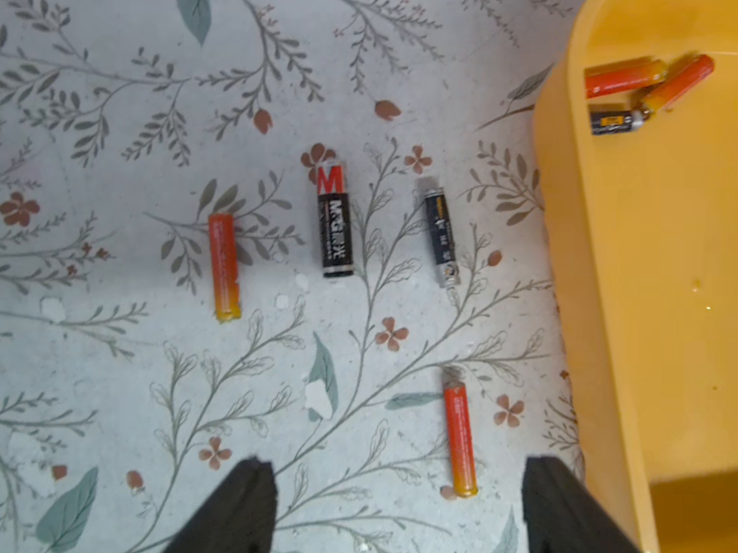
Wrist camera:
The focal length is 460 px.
- How far do the fingertips need to slide left or right to match up with the black battery at 330,173? Give it in m. Leave out the unit. Count right as positive.
= -0.035
- How far do the fingertips need to slide left or right to match up with the orange battery at 221,221? Give it in m. Leave out the unit. Use signs: + is right.
= -0.081
- Measure how far the black battery at 330,173 sits above or below the gripper's centerline in the wrist view. Give it in m. Leave out the unit. Use signs: + is up.
= +0.015
- How deep is the orange battery at 221,221 relative to the fingertips, in the gripper's pointing direction? Give it in m. Leave out the unit.
= 0.113
